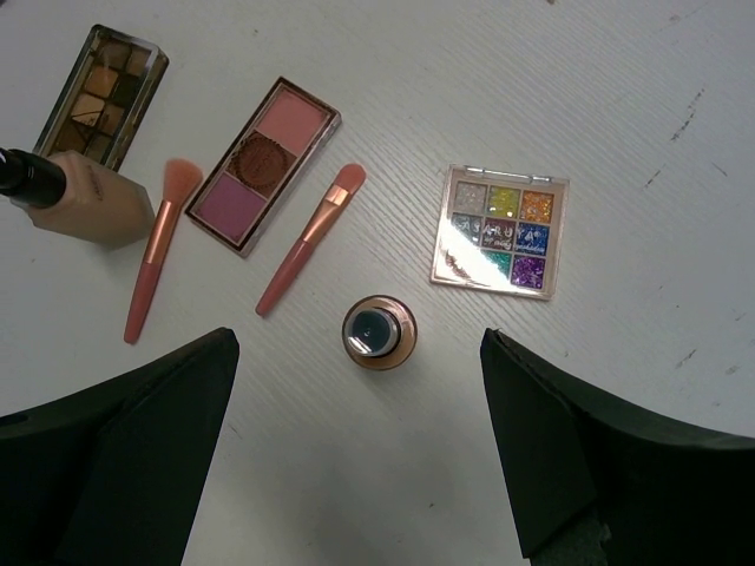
Check whether the width of the multicolour palette is under 10 cm.
yep
